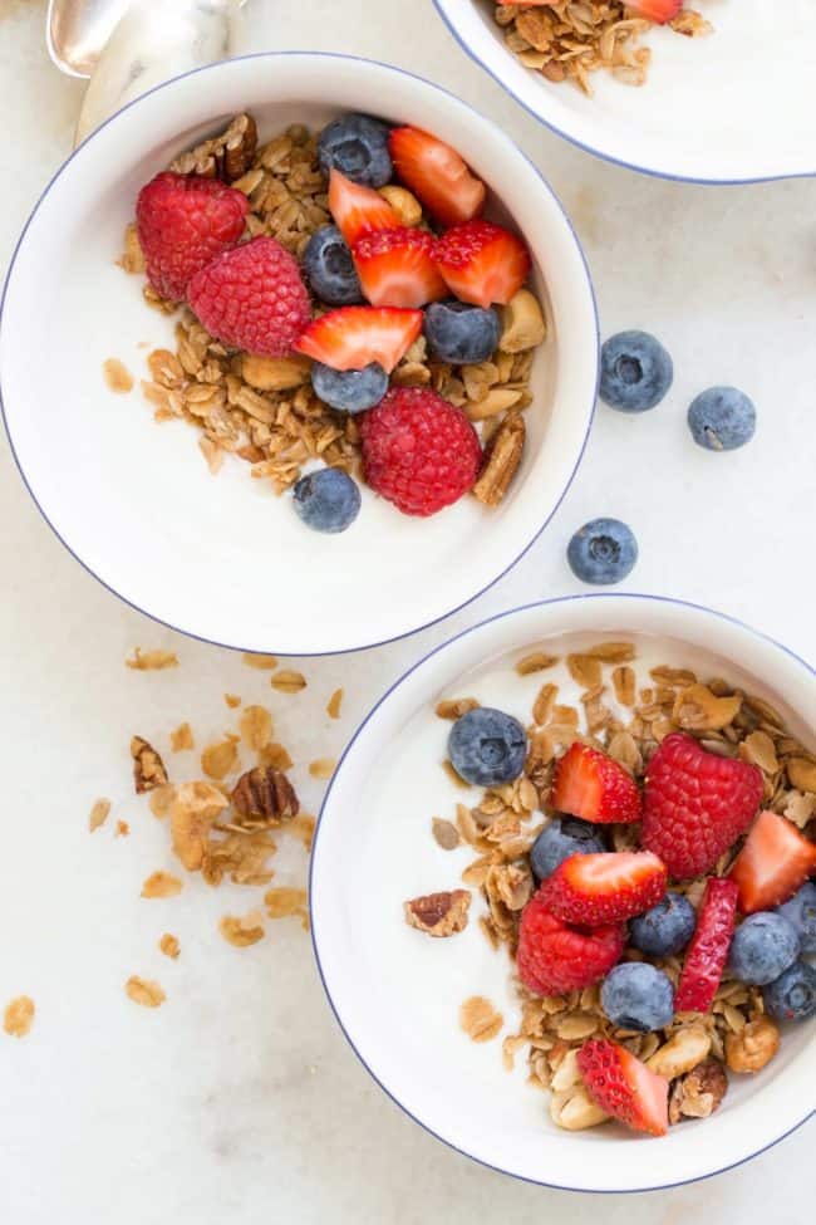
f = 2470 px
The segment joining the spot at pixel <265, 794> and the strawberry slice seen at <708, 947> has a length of 0.11m.
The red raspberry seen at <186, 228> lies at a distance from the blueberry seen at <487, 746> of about 0.13m.
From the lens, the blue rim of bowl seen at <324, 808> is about 0.55m away.
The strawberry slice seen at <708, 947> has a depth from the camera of 0.55m.
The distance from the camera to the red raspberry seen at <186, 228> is 0.54m.
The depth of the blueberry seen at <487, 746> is 0.56m.
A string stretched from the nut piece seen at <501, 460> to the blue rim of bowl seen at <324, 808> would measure 0.09m.
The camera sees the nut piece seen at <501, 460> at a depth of 0.56m.
